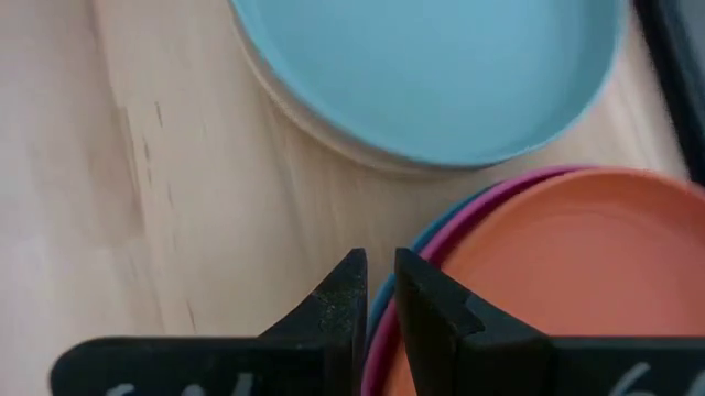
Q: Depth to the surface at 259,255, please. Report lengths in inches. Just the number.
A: 7.8
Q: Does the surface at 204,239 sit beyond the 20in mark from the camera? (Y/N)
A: N.
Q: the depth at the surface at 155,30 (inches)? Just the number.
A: 7.9
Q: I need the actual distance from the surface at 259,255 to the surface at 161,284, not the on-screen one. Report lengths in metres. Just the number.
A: 0.051
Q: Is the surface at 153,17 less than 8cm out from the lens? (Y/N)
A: N.
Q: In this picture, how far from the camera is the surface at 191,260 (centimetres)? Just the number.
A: 18.9
